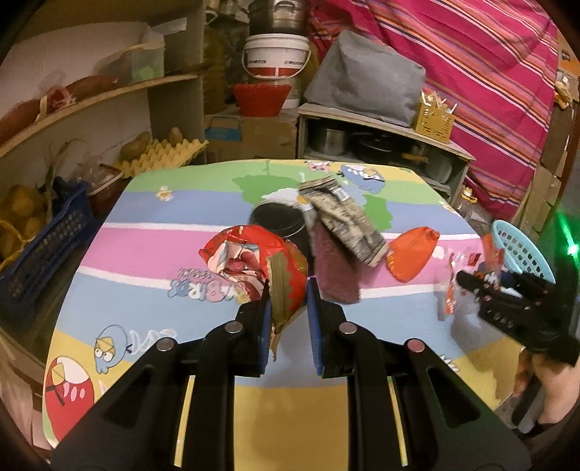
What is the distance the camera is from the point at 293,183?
420 mm

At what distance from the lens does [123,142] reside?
60.9 centimetres

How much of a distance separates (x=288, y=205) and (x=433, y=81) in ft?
3.795

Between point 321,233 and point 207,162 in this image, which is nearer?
point 321,233

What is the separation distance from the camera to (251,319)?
83 millimetres

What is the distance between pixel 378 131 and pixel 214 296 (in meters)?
0.966

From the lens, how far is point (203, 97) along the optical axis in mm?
707

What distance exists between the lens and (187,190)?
14.95 inches

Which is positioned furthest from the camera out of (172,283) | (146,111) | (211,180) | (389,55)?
(146,111)

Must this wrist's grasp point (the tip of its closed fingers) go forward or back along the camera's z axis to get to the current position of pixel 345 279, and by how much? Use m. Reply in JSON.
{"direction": "forward", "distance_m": 0.093}

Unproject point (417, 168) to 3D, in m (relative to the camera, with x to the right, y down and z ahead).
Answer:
(0.602, -0.291, 0.904)

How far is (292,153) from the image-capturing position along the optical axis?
72.5 cm

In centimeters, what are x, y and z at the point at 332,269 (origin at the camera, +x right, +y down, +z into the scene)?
(4.2, 3.8, 21.5)

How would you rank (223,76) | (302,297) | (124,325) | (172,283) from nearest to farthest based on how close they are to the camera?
1. (302,297)
2. (124,325)
3. (172,283)
4. (223,76)

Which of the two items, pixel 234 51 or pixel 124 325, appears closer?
pixel 124 325

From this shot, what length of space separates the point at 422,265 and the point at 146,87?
28.50 inches

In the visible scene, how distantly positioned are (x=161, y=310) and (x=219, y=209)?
187 millimetres

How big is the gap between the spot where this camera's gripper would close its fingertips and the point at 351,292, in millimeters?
116

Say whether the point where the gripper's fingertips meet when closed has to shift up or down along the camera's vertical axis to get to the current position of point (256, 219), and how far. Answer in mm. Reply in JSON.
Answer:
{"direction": "up", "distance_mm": 46}

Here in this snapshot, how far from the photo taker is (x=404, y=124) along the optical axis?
75.6cm

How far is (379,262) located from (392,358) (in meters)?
0.229

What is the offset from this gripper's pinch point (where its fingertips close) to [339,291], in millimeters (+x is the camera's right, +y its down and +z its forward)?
(49, 24, 80)

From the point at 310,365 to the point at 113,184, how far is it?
563mm

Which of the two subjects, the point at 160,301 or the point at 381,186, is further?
the point at 381,186

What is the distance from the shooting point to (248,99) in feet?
2.298

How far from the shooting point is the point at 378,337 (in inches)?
7.75

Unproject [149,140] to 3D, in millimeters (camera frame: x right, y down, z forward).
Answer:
(-536, -346, 684)
